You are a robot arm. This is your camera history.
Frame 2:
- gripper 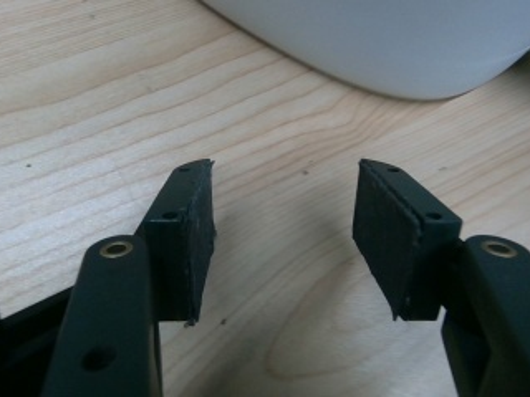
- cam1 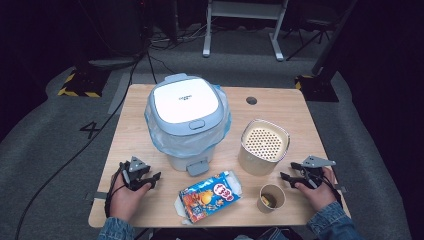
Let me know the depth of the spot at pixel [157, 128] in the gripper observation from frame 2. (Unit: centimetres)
About 12.5 cm.

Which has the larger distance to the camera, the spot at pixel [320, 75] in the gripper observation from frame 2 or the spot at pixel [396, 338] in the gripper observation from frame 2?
The spot at pixel [320, 75] in the gripper observation from frame 2 is further away.

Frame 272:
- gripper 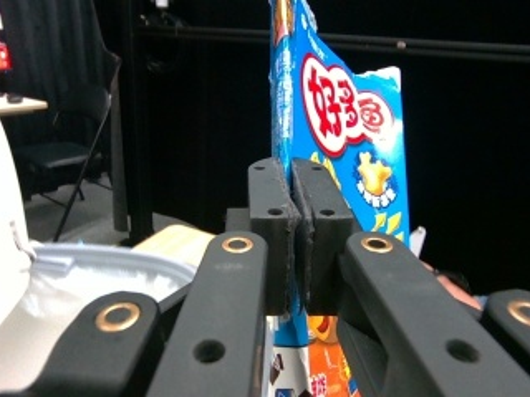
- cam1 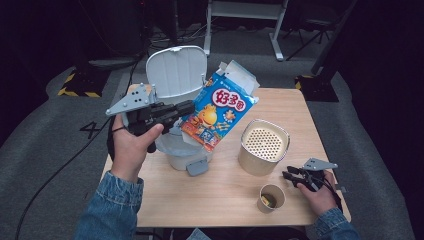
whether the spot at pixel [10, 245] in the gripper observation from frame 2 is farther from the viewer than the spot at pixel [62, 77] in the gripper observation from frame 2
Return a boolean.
False

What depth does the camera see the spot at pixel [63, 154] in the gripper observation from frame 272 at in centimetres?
Maybe 189.3 cm.

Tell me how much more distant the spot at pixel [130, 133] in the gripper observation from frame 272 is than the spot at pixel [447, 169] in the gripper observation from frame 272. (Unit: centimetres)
About 42.7 cm.

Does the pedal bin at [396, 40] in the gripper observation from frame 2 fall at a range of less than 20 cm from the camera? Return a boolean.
True

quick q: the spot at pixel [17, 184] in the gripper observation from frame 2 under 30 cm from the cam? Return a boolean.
True

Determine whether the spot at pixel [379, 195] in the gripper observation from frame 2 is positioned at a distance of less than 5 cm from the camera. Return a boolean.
False

